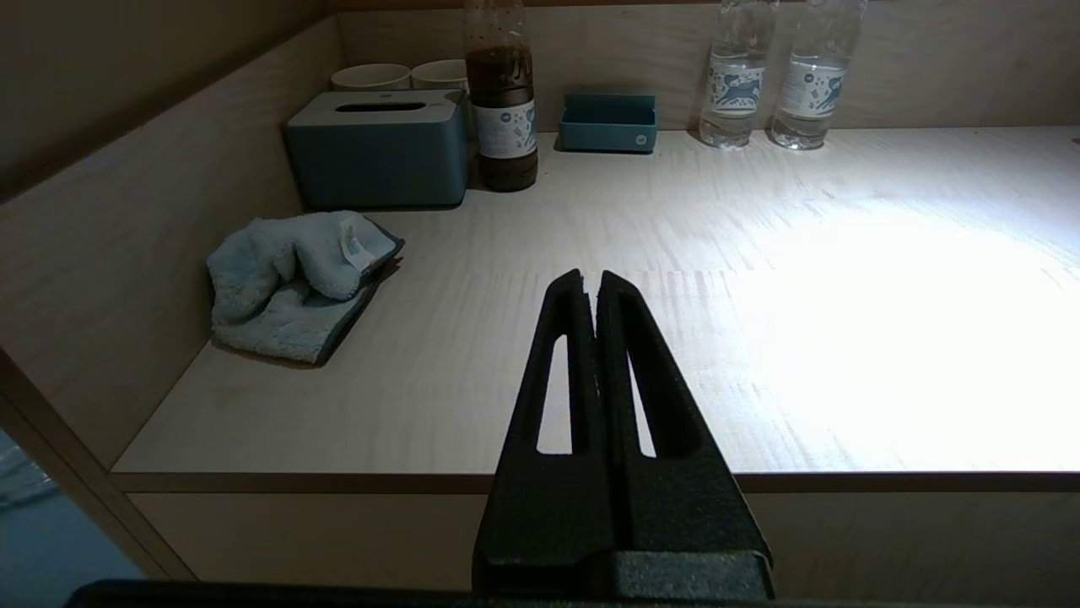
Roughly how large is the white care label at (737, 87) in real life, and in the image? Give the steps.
Real size ≈ 5.9 cm
Opposite edges: (707, 84), (760, 91)
Apparent size = √((760 − 707)² + (91 − 84)²) = 53 px
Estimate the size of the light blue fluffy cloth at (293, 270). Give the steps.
Real size ≈ 12.0 cm
Opposite edges: (244, 349), (330, 212)
Apparent size = √((330 − 244)² + (349 − 212)²) = 162 px
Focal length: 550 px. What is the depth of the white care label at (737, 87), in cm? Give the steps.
Depth = focal length × real size ÷ apparent size = 550 × 5.9 ÷ 53 = 61.2 cm
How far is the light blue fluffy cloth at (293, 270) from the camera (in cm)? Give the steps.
Depth = focal length × real size ÷ apparent size = 550 × 12.0 ÷ 162 = 40.7 cm
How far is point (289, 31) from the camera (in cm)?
54.0
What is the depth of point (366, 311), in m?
0.426
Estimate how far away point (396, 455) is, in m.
0.319
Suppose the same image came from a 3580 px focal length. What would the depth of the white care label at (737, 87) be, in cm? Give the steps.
Depth = focal length × real size ÷ apparent size = 3580 × 5.9 ÷ 53 = 398.5 cm
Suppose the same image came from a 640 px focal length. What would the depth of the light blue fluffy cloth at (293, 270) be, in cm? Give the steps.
Depth = focal length × real size ÷ apparent size = 640 × 12.0 ÷ 162 = 47.4 cm
